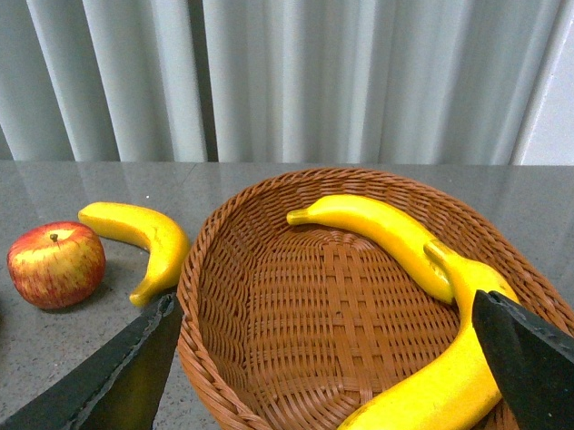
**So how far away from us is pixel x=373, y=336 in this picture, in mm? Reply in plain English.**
Pixel x=373, y=336 sits 276 millimetres from the camera.

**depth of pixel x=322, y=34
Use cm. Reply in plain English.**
Pixel x=322, y=34 has a depth from the camera of 55.7 centimetres.

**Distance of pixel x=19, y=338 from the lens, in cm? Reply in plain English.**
The camera is separated from pixel x=19, y=338 by 28.8 centimetres.

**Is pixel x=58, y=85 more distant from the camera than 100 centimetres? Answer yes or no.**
No

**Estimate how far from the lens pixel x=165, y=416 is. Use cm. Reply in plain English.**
Pixel x=165, y=416 has a depth from the camera of 23.2 centimetres.

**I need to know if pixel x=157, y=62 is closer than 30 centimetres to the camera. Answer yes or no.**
No

